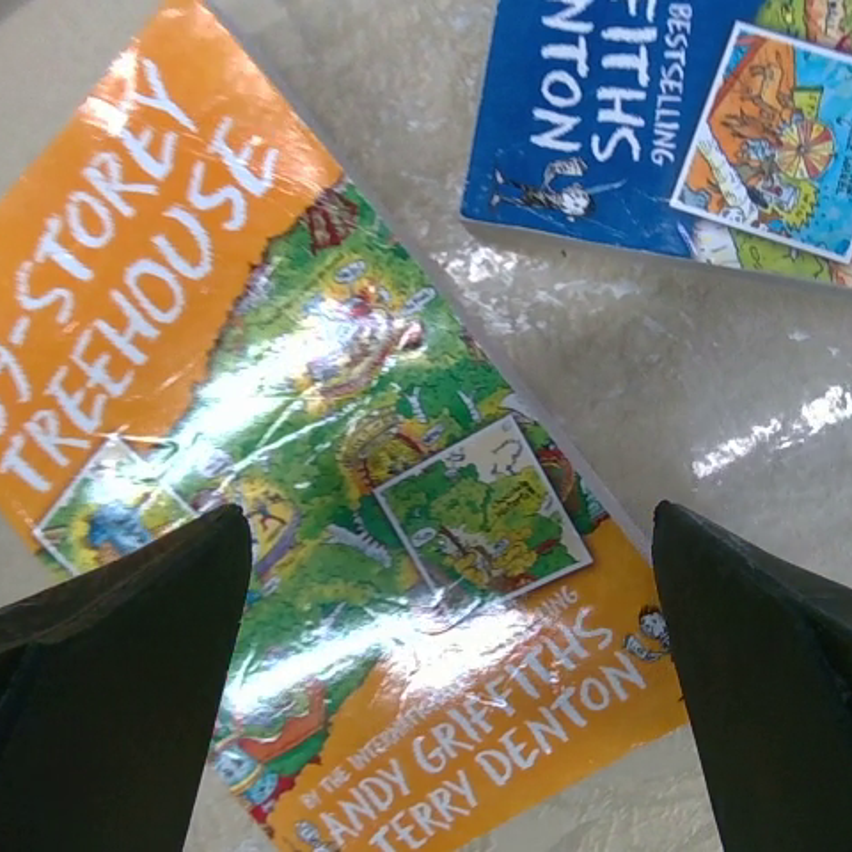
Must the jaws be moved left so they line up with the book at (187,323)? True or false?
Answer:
true
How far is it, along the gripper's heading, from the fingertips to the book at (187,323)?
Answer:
approx. 0.04m
